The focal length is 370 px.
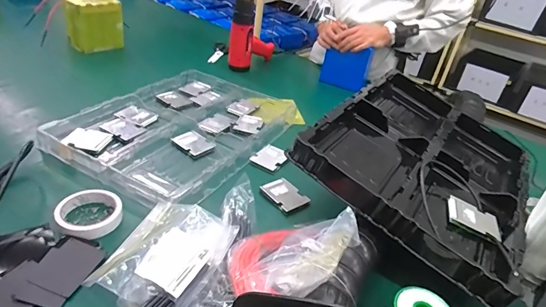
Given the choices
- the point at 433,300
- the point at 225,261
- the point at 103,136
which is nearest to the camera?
the point at 433,300

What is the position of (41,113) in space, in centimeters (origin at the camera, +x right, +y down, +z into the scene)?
(-51.5, -8.8, 82.9)

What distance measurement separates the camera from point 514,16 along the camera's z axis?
7.753 ft

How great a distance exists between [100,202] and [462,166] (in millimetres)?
623

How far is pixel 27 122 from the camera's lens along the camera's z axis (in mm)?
797

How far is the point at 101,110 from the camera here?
0.815m

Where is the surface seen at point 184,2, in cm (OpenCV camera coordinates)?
(-43.9, -74.5, 184.1)

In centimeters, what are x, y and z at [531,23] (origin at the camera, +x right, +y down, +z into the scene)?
(162.7, -82.2, 234.2)

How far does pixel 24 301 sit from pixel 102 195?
0.636ft

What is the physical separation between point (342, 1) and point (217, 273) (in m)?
0.974

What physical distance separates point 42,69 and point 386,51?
100.3 cm

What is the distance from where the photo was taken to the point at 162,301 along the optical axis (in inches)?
17.78

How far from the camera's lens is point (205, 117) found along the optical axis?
0.867 meters

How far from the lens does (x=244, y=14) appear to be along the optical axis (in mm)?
1090

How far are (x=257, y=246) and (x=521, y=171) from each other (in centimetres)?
53.2

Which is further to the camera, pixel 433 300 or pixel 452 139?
pixel 452 139

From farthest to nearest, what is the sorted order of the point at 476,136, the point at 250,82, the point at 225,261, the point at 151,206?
1. the point at 250,82
2. the point at 476,136
3. the point at 151,206
4. the point at 225,261

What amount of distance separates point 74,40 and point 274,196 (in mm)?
806

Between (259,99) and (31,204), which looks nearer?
(31,204)

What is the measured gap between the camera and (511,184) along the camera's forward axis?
0.714 meters

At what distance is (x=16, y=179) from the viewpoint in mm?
615

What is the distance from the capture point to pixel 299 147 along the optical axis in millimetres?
549

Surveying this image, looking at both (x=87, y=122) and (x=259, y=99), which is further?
(x=259, y=99)
